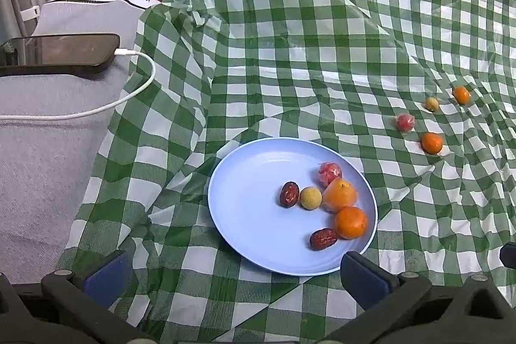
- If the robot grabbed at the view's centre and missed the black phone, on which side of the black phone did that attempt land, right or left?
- right
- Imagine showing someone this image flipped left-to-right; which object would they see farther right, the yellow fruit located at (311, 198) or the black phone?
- the black phone
